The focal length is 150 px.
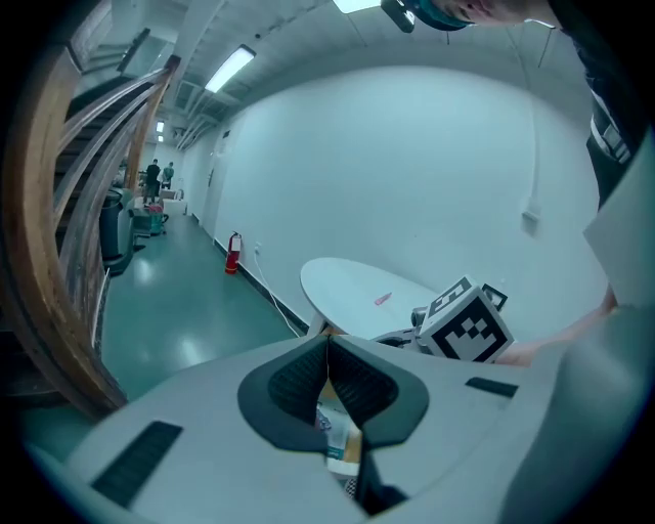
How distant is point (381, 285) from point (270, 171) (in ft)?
4.730

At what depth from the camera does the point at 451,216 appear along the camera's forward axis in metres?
0.639

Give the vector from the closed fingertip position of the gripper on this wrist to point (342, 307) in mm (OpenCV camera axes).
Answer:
(28, 56, 220)

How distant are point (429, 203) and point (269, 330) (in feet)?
4.507

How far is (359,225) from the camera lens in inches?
35.91

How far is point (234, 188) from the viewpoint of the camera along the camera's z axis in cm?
176.9

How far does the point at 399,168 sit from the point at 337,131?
0.565 meters

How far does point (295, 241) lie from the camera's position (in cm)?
120.5

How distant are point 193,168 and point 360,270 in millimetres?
5681

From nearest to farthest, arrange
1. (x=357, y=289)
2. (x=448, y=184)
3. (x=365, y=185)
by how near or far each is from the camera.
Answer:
1. (x=357, y=289)
2. (x=448, y=184)
3. (x=365, y=185)

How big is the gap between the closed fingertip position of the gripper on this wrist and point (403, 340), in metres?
0.123

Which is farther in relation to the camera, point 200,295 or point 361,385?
point 200,295

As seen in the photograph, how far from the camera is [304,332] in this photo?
1.211 metres

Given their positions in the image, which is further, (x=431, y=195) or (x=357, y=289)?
(x=431, y=195)

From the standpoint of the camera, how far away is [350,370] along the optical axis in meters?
0.076

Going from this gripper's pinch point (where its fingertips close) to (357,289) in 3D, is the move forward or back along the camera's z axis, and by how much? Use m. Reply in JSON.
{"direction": "forward", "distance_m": 0.342}

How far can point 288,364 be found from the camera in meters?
0.065

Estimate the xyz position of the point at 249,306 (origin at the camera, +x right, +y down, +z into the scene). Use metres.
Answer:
(-0.696, 0.445, 1.290)

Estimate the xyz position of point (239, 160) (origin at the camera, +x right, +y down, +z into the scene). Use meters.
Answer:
(-1.144, -1.298, 1.712)

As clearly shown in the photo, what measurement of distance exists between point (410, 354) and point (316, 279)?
361 millimetres

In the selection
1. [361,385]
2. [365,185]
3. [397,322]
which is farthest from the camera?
[365,185]

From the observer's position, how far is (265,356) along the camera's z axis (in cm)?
7.0

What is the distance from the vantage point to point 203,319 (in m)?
0.955

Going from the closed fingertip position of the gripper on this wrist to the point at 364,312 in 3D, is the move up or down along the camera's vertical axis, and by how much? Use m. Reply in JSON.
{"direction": "down", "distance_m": 0.073}

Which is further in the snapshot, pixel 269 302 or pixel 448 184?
pixel 269 302

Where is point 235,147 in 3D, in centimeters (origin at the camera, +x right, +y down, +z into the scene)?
(-132.3, -161.4, 181.0)

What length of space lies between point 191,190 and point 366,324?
17.405 feet
